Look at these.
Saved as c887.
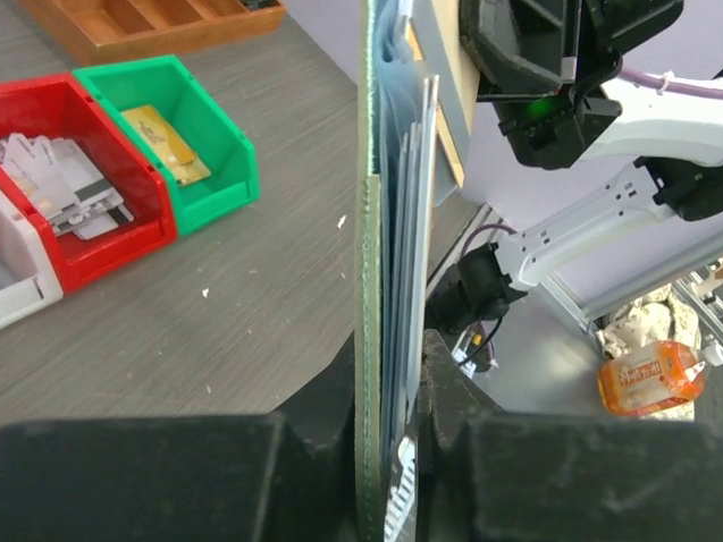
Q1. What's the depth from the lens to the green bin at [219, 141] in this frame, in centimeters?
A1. 58.7 cm

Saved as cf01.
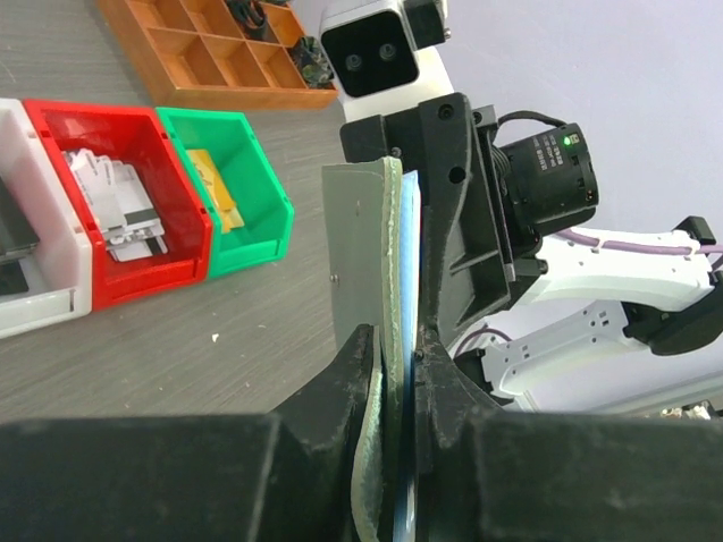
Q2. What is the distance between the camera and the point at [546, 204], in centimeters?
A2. 29.5 cm

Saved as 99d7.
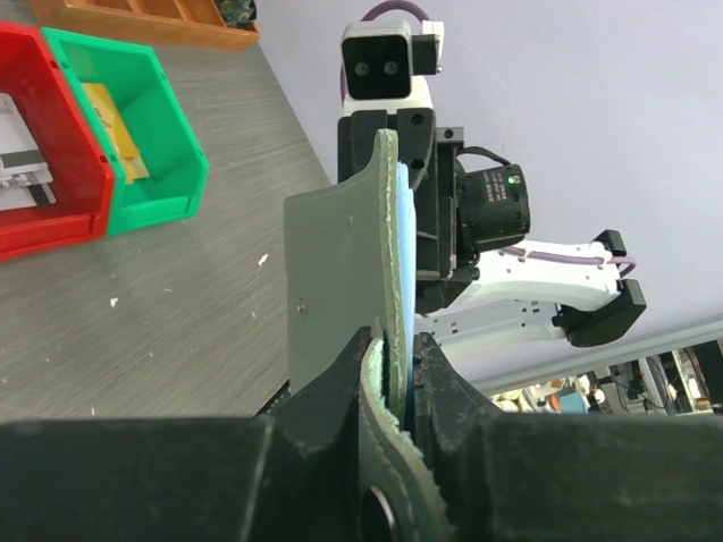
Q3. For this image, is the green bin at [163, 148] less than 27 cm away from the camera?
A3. no

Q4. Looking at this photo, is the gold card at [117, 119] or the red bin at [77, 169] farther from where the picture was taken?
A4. the gold card

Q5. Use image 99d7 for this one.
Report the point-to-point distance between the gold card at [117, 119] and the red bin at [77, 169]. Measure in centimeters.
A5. 12.8 cm

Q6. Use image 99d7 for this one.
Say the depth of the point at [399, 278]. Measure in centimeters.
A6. 12.0 cm

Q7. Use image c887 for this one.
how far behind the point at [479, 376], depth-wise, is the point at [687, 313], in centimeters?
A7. 27.2 cm

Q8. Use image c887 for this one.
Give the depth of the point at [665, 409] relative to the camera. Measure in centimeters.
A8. 77.4 cm

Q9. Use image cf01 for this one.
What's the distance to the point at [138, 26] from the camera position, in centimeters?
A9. 61.2 cm

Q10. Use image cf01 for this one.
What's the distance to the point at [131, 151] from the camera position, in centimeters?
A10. 53.6 cm

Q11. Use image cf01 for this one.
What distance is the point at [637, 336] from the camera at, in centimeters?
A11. 48.8 cm

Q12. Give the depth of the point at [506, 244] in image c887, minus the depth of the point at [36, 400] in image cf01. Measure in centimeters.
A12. 19.2 cm

